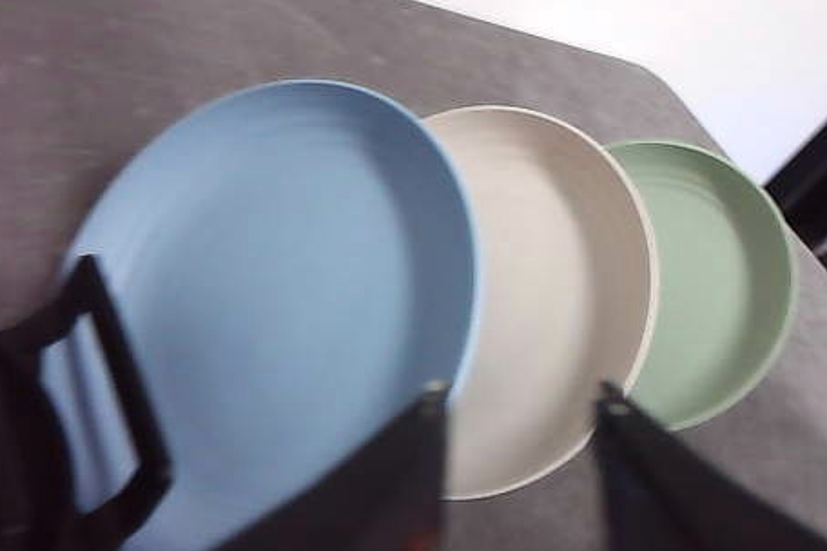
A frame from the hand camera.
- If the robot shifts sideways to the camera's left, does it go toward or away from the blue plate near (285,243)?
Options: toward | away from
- toward
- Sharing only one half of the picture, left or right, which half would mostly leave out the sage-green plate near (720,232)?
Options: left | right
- left
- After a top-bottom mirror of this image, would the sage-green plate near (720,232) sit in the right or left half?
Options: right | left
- right
